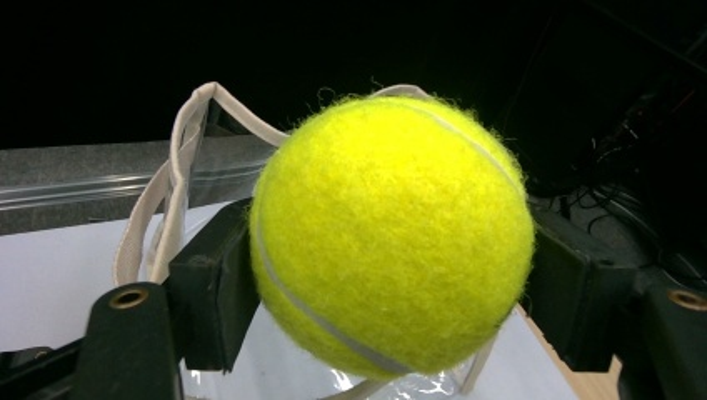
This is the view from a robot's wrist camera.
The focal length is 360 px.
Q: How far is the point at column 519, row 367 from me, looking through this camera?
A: 35.6 centimetres
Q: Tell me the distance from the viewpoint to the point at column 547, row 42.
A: 117.8 centimetres
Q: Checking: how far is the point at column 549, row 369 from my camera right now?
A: 36.1 centimetres
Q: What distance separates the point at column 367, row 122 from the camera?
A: 7.1 centimetres
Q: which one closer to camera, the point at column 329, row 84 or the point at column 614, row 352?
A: the point at column 614, row 352
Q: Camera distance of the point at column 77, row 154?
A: 128.7 centimetres
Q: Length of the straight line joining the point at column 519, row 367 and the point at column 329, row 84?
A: 103.6 centimetres
